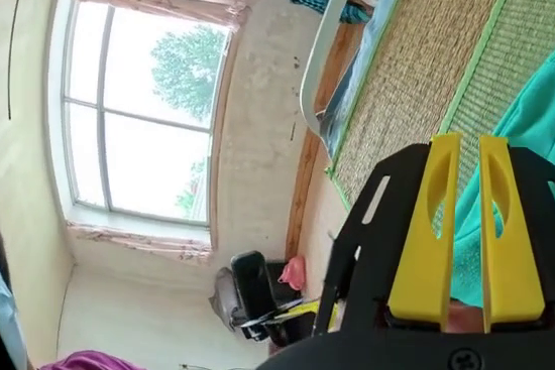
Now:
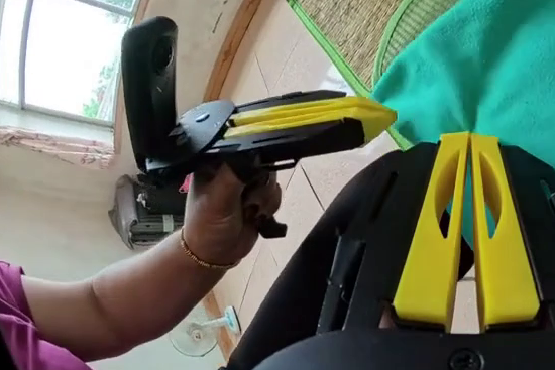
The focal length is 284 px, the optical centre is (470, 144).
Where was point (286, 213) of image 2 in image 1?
hidden
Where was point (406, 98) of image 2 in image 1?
hidden
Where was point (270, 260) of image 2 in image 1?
hidden
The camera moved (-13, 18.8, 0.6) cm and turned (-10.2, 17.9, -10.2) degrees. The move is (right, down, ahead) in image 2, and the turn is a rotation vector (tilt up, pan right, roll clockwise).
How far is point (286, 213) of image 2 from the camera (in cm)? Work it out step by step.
Match in image 1: hidden, so can't triangulate
Depth ≈ 154.3 cm
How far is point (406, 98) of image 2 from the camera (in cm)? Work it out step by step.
Match in image 1: hidden, so can't triangulate
Depth ≈ 29.2 cm
